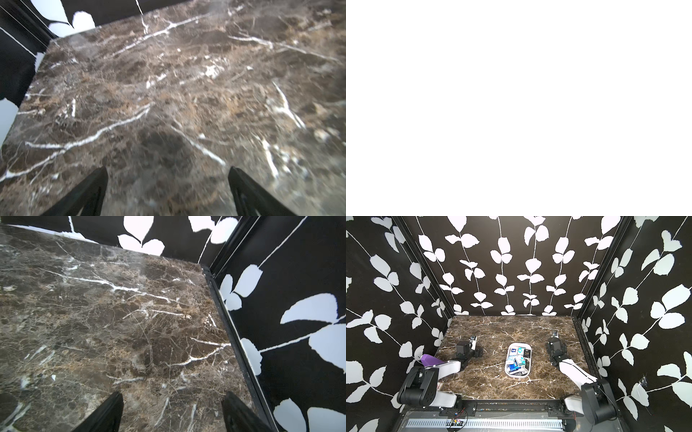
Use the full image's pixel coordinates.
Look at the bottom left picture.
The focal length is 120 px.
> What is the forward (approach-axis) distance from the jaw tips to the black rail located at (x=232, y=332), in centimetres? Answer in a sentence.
Only counting the approach direction, the black rail located at (x=232, y=332) is forward of the fingertip plane by 24.4 cm.
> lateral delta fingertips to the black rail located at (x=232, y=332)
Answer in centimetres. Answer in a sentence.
The left-right offset of the black rail located at (x=232, y=332) with respect to the end effector is 17.3 cm to the right.
